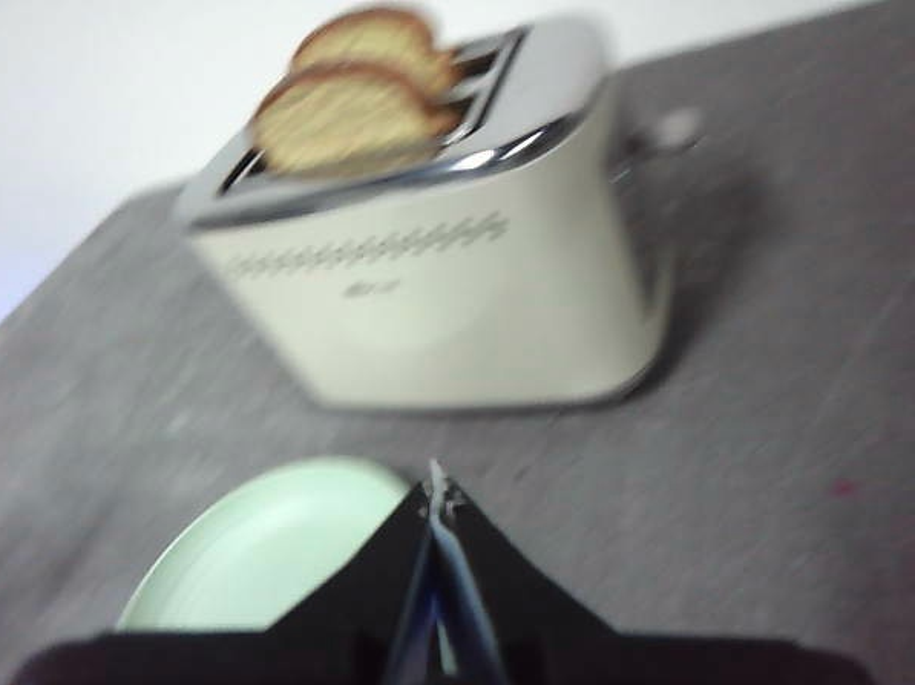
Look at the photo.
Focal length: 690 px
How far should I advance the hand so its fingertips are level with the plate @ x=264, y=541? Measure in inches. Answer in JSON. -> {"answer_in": 9.5}
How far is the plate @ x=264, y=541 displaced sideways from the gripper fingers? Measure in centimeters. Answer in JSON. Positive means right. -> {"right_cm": -10.5}
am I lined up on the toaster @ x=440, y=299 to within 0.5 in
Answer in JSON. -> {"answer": false}
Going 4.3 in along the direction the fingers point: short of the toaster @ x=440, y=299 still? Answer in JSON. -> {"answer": true}
